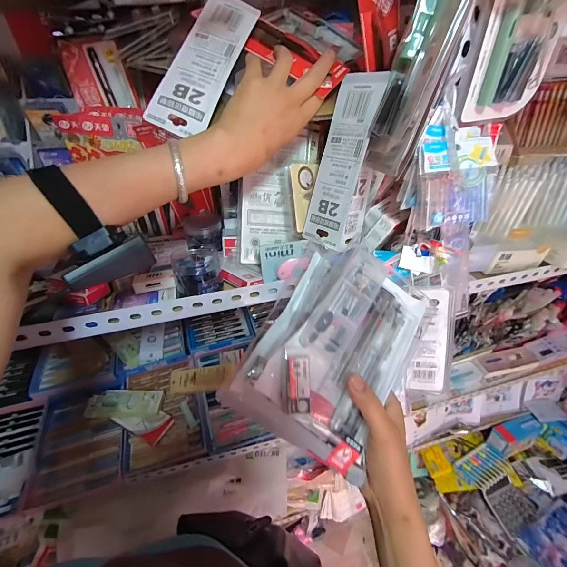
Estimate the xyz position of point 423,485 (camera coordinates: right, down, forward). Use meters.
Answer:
(0.520, 0.751, 1.106)

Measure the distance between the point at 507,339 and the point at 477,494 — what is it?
54.7 cm

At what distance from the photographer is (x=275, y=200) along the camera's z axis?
17.06 inches

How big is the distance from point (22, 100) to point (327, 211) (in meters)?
0.574

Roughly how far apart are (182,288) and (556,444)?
134.6 cm

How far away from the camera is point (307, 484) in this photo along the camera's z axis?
746 mm

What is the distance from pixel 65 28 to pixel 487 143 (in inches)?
22.69

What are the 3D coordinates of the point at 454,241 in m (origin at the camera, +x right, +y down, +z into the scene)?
(0.237, -0.058, 0.413)

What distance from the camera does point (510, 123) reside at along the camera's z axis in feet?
2.131

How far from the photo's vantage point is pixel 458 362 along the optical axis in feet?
2.787

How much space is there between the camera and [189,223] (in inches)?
20.46

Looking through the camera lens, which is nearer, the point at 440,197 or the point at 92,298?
the point at 440,197

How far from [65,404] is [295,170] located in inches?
29.13

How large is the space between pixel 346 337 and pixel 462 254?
0.248 m

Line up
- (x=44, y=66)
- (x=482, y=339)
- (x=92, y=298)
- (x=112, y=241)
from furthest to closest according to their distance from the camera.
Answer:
1. (x=482, y=339)
2. (x=44, y=66)
3. (x=92, y=298)
4. (x=112, y=241)

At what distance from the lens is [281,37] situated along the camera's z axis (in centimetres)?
34.7

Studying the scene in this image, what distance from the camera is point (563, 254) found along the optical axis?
519mm

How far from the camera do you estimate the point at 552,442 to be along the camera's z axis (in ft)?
3.360

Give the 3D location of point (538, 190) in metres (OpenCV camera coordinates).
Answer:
(0.459, -0.168, 0.536)

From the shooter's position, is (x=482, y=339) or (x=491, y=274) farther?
(x=482, y=339)

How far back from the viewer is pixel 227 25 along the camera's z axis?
0.337 meters

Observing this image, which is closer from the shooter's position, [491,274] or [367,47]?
[367,47]

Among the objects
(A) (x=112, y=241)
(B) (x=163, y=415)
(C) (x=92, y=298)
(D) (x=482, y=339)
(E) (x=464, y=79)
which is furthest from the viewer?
(D) (x=482, y=339)
